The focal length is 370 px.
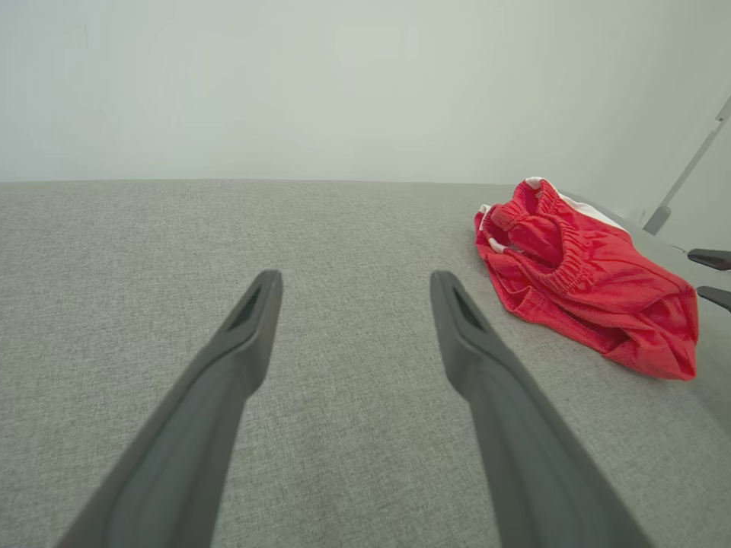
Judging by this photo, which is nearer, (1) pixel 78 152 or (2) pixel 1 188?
(2) pixel 1 188

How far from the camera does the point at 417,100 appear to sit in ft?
1.767

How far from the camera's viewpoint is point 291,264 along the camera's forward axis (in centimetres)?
26.1

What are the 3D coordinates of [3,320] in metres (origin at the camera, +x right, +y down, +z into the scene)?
(-0.184, 0.024, 0.171)

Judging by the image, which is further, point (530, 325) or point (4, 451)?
point (530, 325)

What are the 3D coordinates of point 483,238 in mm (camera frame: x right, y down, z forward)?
(100, -31, 317)

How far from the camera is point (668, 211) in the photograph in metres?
0.942

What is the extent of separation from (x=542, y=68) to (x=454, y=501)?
0.636 meters

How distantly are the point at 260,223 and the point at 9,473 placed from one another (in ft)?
0.687

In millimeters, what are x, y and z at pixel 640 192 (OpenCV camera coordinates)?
(628, -188, 857)

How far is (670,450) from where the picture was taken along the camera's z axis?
0.719 feet

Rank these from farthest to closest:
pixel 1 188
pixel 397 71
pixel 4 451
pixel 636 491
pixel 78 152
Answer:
1. pixel 397 71
2. pixel 78 152
3. pixel 1 188
4. pixel 636 491
5. pixel 4 451

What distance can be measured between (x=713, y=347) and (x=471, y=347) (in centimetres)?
34.5

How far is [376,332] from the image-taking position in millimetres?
232

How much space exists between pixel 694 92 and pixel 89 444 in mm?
1048

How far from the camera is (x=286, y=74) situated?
45.2cm

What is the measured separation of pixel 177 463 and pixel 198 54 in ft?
1.524

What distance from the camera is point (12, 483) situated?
12.5 cm

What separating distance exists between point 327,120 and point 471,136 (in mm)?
250

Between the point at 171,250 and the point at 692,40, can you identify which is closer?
the point at 171,250

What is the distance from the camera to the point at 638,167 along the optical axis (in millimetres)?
801

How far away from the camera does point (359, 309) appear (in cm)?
24.3

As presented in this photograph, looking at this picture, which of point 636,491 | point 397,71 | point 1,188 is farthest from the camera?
point 397,71
